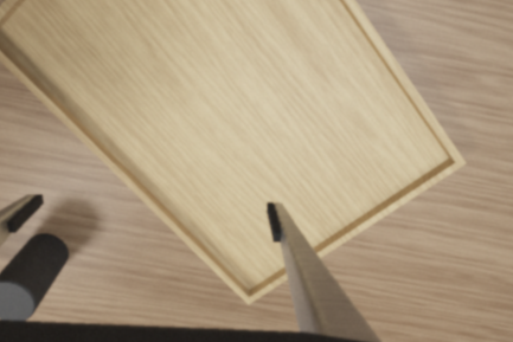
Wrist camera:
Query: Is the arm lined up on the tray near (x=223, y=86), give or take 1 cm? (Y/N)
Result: N.
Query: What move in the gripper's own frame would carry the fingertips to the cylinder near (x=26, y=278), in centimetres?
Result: 12.7 cm left, 12.8 cm down, 11.5 cm forward.
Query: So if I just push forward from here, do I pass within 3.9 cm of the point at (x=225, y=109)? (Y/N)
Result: Y.
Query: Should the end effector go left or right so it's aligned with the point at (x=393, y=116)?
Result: Right.
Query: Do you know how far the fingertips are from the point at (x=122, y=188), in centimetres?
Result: 20.2 cm.
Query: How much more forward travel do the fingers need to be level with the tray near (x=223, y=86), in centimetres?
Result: 17.2 cm.
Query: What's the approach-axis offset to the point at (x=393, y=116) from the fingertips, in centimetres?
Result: 17.2 cm.
